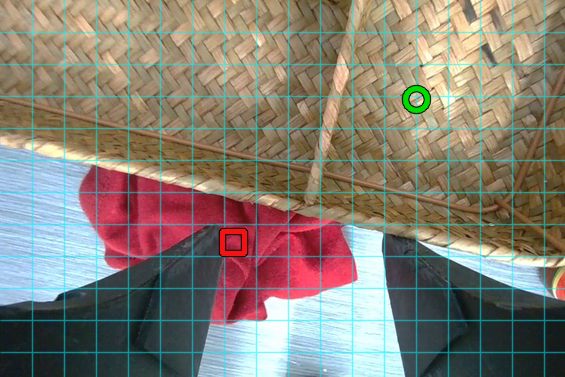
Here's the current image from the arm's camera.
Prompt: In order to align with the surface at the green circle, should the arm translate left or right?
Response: Right

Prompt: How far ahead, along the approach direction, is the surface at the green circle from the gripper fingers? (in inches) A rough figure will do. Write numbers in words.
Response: Two inches

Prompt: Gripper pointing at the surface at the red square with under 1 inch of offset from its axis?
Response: No

